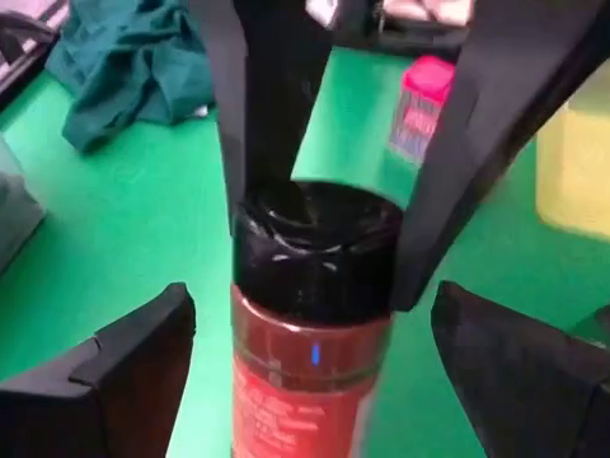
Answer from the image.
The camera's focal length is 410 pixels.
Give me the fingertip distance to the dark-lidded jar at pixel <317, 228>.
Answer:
0.028 metres.
